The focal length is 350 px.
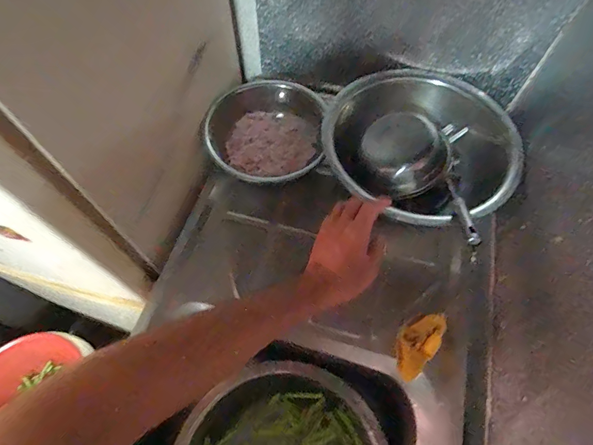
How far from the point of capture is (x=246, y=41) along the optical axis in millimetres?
750

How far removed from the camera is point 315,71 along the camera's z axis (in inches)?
29.49

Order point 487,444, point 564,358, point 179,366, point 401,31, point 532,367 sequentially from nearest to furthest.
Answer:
1. point 564,358
2. point 532,367
3. point 487,444
4. point 179,366
5. point 401,31

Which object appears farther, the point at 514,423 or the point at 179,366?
the point at 179,366

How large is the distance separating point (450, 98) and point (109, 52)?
0.604m

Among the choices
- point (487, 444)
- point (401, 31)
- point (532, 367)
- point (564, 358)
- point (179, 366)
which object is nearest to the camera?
point (564, 358)

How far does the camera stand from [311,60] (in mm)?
734

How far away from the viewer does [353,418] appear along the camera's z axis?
0.584 m

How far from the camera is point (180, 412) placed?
56.5 centimetres

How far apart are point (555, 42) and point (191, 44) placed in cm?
60.2

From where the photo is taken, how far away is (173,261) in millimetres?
603

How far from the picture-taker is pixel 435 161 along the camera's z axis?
1.965ft

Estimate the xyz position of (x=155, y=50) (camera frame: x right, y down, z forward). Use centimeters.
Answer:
(-20.6, -25.0, 51.6)

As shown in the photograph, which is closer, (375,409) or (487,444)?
(487,444)

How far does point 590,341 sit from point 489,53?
511 mm

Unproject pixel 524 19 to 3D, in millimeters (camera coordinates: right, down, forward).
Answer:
(371, -331, 569)

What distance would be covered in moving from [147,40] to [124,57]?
0.137 ft

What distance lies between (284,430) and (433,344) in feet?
0.951

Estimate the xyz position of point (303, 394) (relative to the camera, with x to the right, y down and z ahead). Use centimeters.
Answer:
(1.3, 29.7, 60.8)

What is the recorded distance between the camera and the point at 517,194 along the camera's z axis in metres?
0.567

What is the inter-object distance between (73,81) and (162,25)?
0.146 m

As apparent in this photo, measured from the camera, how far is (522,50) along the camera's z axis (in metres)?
0.608

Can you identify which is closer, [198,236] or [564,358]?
[564,358]
